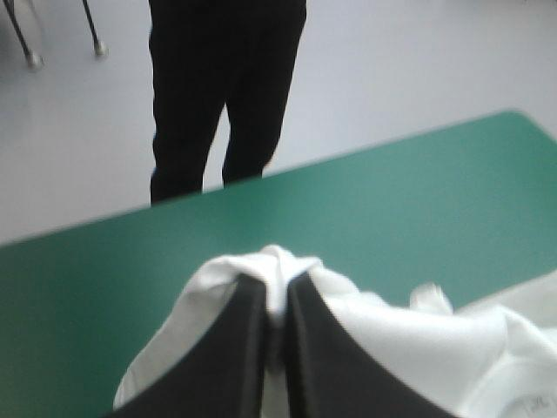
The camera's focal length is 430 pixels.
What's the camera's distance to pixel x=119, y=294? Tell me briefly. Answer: In camera coordinates, pixel x=119, y=294 has a depth of 61.0 centimeters.
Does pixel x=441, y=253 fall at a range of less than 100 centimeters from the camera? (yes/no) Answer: Yes.
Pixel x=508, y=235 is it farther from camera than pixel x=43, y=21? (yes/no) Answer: No.
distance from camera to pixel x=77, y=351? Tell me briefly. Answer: Pixel x=77, y=351 lies at roughly 55.5 centimeters from the camera.
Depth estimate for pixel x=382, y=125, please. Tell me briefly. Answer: Along the camera's viewing axis, pixel x=382, y=125 is 215.1 centimeters out.
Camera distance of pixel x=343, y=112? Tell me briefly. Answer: From where the picture was taken, pixel x=343, y=112 is about 221.7 centimeters away.
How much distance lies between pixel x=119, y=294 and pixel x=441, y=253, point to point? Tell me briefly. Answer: As the crow flies, pixel x=119, y=294 to pixel x=441, y=253 is 47.9 centimeters.
